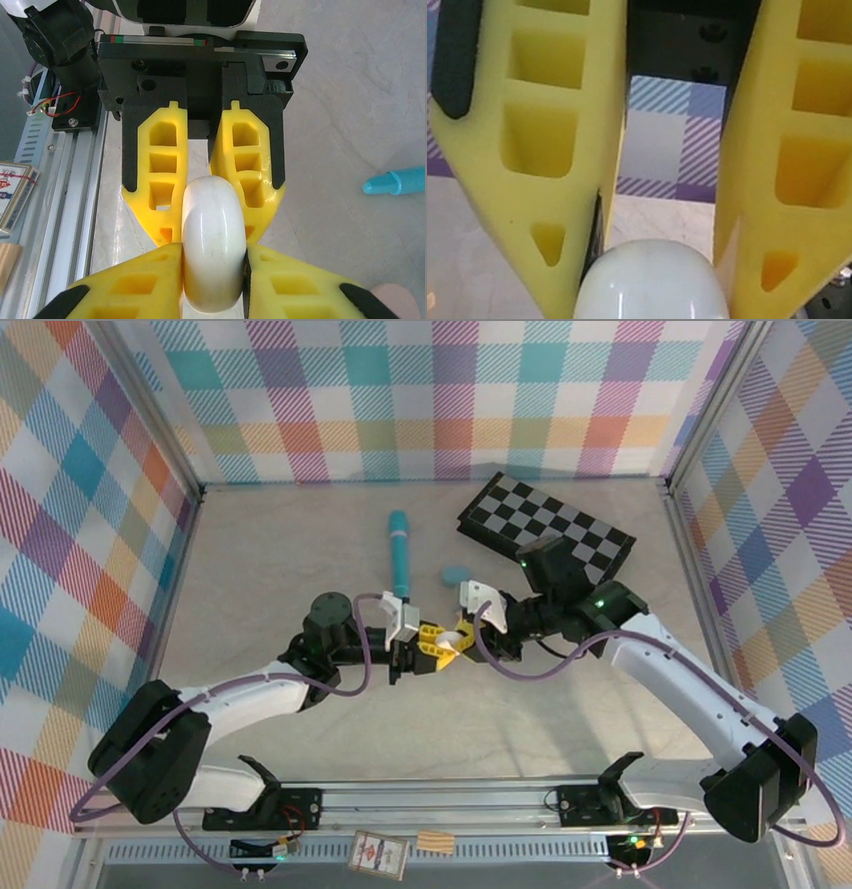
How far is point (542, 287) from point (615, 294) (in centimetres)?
1.6

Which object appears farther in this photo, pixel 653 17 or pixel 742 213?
pixel 653 17

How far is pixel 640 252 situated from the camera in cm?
7.3

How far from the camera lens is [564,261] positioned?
7.9 centimetres

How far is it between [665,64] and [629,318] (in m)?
0.092

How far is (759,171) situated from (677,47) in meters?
0.065

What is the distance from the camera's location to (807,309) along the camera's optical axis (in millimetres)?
473

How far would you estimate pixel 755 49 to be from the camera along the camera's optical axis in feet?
0.295

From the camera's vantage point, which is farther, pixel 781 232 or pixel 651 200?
pixel 651 200

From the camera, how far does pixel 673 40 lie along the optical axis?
136 millimetres

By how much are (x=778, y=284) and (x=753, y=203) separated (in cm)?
1.2

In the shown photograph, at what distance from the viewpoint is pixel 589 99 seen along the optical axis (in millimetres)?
83

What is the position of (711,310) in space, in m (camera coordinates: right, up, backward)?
(0.009, -0.018, -0.066)

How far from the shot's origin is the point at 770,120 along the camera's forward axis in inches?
3.23

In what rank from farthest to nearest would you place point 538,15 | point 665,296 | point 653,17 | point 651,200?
point 651,200 > point 653,17 > point 538,15 > point 665,296

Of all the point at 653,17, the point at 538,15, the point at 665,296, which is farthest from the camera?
the point at 653,17

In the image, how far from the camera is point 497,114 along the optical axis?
0.083 metres

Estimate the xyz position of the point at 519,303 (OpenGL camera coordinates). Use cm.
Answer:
(-9.6, -11.6, -45.1)

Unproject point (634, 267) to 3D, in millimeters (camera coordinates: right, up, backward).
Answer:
(-1, -13, -70)

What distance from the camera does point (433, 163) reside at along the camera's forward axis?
0.725 m

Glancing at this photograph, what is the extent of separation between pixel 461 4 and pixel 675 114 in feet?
2.008
